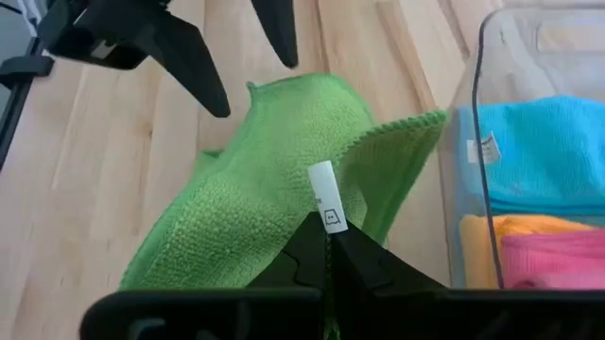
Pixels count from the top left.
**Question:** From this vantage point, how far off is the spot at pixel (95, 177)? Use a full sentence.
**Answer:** The distance from the camera to the spot at pixel (95, 177) is 28.8 centimeters.

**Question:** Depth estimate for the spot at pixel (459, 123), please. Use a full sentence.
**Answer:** Looking through the camera, the spot at pixel (459, 123) is about 25.6 centimeters away.

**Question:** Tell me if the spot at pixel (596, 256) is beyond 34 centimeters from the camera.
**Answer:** nope

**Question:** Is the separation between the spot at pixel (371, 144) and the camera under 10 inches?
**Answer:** yep

